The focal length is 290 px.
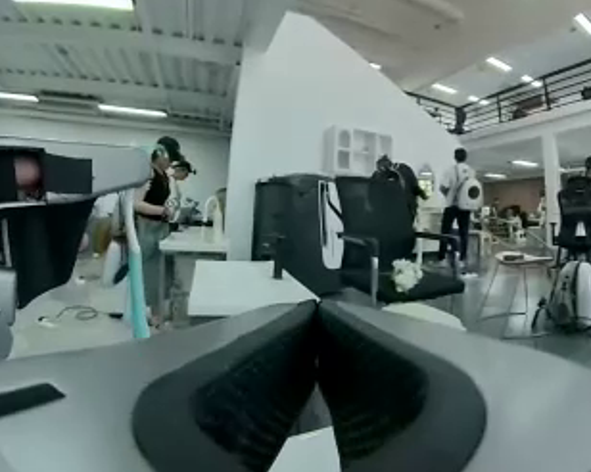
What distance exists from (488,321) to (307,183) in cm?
171.0

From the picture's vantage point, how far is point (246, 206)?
106.08 inches

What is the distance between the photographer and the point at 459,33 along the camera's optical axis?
500.3cm

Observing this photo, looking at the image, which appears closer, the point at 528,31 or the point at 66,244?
the point at 66,244

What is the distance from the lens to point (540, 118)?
400.7 cm

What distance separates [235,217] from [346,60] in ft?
8.958

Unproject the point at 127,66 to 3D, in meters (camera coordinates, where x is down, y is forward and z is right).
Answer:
(-2.137, 3.189, -2.332)

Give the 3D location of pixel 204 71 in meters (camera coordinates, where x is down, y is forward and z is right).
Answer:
(-2.133, 3.403, -1.279)

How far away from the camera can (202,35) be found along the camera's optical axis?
2553 millimetres

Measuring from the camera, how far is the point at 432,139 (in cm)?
414.5

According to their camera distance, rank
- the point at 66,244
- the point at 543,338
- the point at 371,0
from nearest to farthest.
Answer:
the point at 66,244, the point at 543,338, the point at 371,0

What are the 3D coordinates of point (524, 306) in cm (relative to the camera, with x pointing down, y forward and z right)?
(65.9, 197.3, 179.9)

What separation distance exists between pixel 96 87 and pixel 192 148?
174.8cm

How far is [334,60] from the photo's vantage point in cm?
342.6

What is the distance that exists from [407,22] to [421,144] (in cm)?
396.7

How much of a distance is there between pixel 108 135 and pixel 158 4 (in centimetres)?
264.3

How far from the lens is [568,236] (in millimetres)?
2360

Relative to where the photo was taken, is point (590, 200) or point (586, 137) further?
point (586, 137)

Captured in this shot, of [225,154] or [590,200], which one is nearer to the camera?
[590,200]

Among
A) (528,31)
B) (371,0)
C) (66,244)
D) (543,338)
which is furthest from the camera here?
(371,0)

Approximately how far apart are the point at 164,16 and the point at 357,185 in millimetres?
2534

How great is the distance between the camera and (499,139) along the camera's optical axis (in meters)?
4.864

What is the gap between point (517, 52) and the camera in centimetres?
422.5
